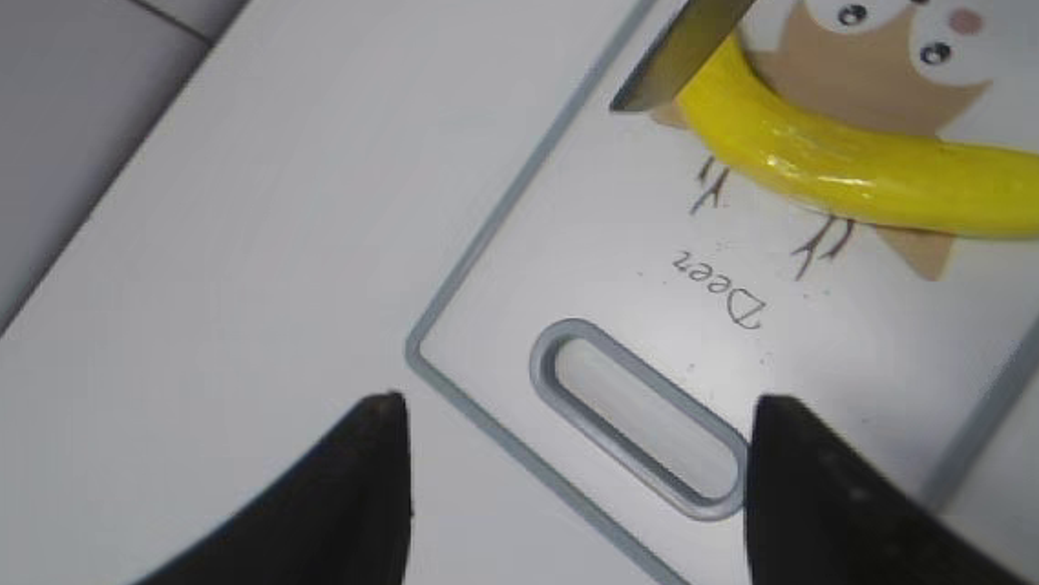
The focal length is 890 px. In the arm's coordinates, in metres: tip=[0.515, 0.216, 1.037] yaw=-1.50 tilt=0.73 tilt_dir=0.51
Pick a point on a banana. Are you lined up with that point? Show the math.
Banana: at (897, 180)
Where the gripper would land if lowered straight down: (804, 484)
Offset right in the image: about 0.045 m
Offset up in the image: about 0.109 m
Image right, in the arm's axes = (cos(yaw), sin(yaw)) = (cos(-1.50), sin(-1.50)) = (0.071, -0.997)
Image up, in the arm's axes = (-sin(yaw), cos(yaw)) = (0.997, 0.071)
Move = offset right * image right + offset up * image up = 0.045 * (0.071, -0.997) + 0.109 * (0.997, 0.071) = (0.112, -0.037) m
Target = tip + move = (0.515, 0.216) + (0.112, -0.037) = (0.627, 0.179) m
Length of the move = sqrt(0.112^2 + (-0.037)^2) = 0.118 m
Lined up (within 0.02 m)? 0.118 >= 0.02, so no
